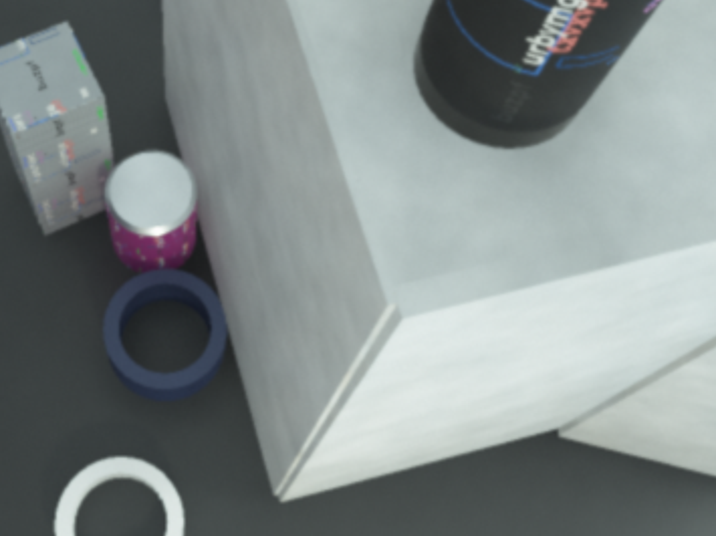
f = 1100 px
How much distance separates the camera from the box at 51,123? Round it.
77 cm

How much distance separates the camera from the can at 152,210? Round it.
86 cm

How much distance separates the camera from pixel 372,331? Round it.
44 cm

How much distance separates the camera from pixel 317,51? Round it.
44 cm

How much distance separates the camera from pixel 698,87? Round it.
46 cm

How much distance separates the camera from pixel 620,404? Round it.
84 cm

